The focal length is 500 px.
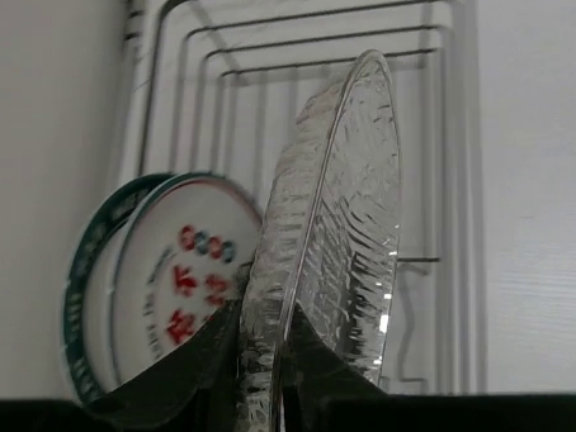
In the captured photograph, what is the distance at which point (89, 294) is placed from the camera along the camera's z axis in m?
0.286

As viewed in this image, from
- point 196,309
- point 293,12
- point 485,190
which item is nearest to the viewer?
point 196,309

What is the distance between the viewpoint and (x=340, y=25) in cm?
50.7

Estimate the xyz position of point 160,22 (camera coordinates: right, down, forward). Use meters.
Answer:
(-0.110, -0.166, 0.437)

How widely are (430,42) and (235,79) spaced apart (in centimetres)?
19.3

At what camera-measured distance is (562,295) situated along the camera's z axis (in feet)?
1.271

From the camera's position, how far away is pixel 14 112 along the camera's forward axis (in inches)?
17.97

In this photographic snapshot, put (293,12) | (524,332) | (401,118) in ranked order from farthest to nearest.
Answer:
(293,12) > (401,118) > (524,332)

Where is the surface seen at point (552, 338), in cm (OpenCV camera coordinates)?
(20.6, 9.6, 38.0)

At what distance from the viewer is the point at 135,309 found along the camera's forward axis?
0.980 feet

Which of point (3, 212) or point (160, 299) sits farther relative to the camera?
point (3, 212)

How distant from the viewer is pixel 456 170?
0.438 meters

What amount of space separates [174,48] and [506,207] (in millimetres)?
379

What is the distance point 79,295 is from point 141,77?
345 mm

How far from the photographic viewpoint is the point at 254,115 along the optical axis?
503 mm

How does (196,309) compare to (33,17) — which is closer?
(196,309)

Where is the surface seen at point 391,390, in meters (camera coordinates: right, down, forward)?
(0.085, 0.143, 0.397)

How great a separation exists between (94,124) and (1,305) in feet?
0.739

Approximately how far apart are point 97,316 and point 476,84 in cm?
37.3

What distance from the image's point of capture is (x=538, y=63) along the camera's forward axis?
446 mm

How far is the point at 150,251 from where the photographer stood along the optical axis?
0.313m

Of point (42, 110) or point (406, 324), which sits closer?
point (406, 324)
